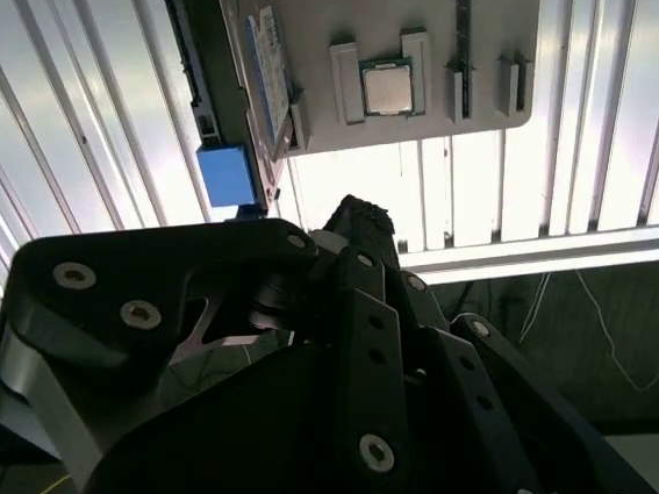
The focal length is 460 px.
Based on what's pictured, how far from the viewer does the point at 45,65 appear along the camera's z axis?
0.332 metres

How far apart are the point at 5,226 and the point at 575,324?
158.6cm

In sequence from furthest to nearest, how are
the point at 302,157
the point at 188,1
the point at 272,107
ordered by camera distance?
the point at 302,157
the point at 272,107
the point at 188,1

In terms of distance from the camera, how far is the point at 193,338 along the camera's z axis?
93mm

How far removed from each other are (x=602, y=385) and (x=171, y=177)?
70.43 inches

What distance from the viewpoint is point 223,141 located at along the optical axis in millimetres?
195

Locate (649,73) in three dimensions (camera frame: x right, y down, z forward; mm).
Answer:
(226, -123, 323)

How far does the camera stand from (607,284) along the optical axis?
143.0 cm

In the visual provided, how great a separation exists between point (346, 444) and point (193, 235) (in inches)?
2.12

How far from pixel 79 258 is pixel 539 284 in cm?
152.5

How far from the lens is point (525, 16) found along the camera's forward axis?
29.9 centimetres

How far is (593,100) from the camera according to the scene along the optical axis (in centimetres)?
33.4

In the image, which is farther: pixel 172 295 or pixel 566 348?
pixel 566 348

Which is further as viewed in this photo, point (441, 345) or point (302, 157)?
point (302, 157)

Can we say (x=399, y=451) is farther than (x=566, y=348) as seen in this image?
No

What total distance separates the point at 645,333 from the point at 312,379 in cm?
182.5

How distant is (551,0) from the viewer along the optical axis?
0.301m

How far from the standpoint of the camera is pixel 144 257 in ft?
0.273

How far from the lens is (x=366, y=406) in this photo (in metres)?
0.070

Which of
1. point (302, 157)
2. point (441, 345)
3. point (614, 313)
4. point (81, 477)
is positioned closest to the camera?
point (81, 477)

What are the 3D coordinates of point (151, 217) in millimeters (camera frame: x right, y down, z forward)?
(-152, -25, 394)

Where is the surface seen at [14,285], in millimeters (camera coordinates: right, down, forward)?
(-47, 6, 68)
